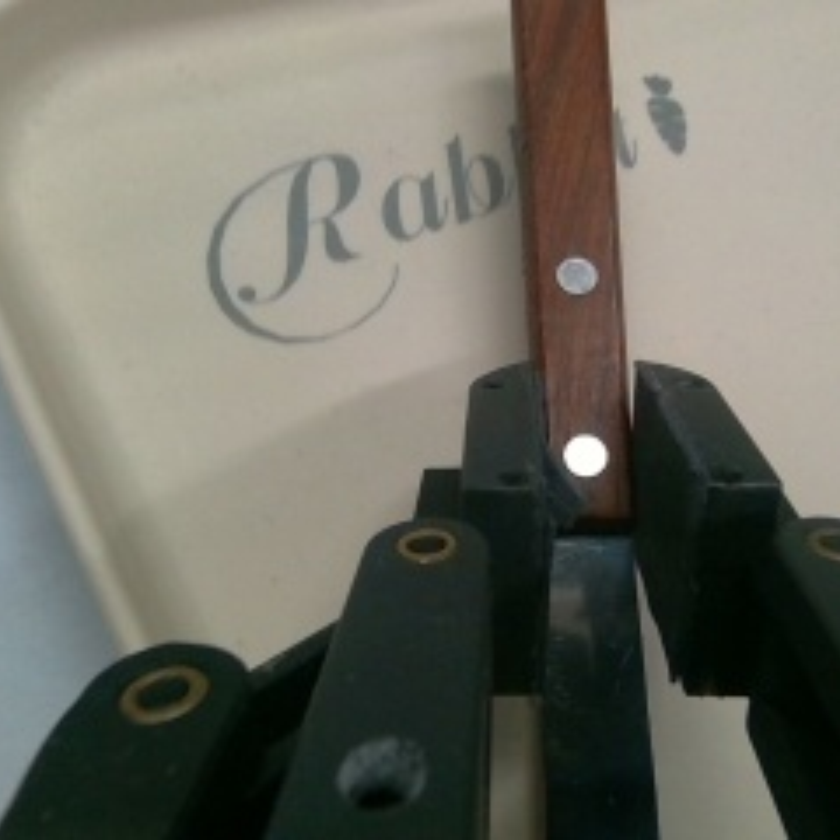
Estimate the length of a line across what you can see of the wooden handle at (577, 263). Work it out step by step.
Real span: about 1.2 cm
Endpoints: (525, 266), (619, 261)
Span in the image = sqrt((619 - 525)^2 + (266 - 261)^2) = 94 px
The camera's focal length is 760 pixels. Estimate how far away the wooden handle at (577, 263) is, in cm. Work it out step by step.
Depth = focal length * real span / span in the image = 760 * 1.2 / 94 = 9.7 cm
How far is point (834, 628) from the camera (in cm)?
6.1
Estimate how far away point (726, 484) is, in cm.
7.4
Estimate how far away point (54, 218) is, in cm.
11.2
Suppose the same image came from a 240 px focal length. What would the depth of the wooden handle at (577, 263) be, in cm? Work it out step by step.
Depth = focal length * real span / span in the image = 240 * 1.2 / 94 = 3.1 cm
